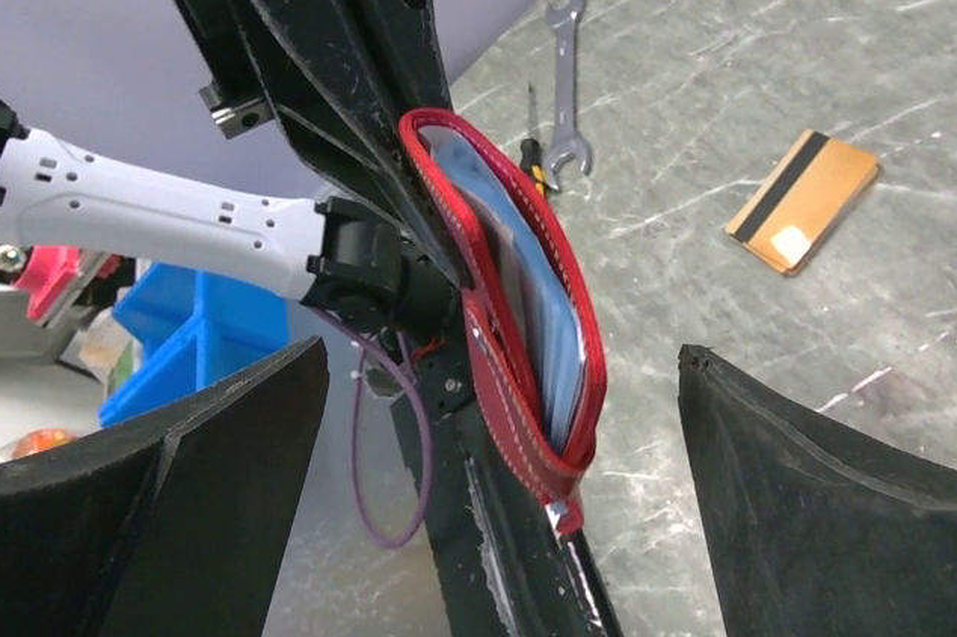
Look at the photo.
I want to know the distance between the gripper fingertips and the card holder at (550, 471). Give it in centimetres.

3.1

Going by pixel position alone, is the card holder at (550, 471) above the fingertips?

no

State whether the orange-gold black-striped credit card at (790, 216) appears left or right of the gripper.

right

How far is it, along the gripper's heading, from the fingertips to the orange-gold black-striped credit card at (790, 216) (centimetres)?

21.8

